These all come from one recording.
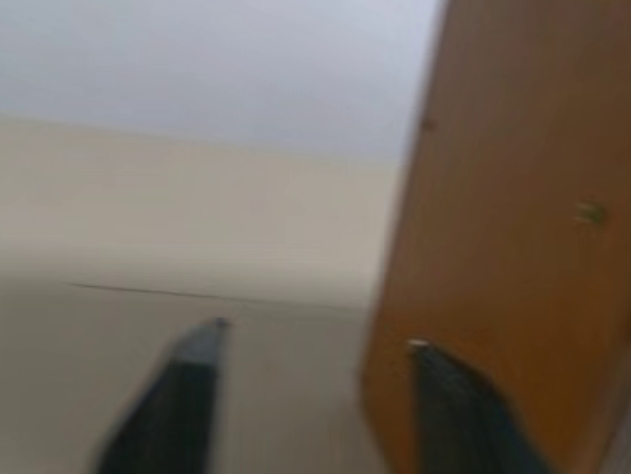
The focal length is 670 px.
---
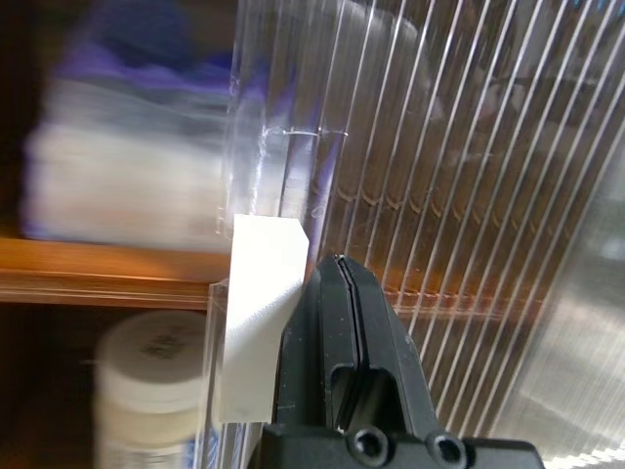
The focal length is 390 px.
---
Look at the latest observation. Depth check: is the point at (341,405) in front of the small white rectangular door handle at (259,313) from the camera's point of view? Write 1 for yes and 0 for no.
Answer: 1
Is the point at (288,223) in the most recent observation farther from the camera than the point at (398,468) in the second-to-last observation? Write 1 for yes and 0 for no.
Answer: 0
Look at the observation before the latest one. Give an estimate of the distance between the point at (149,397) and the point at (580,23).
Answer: 4.5 inches
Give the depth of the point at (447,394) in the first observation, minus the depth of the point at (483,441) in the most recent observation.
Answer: 1.2 inches
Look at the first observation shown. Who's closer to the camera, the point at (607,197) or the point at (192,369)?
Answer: The point at (192,369)
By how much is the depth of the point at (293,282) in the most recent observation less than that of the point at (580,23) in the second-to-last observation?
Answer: 2.0 inches
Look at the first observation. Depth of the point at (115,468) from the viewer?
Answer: 2.7 inches
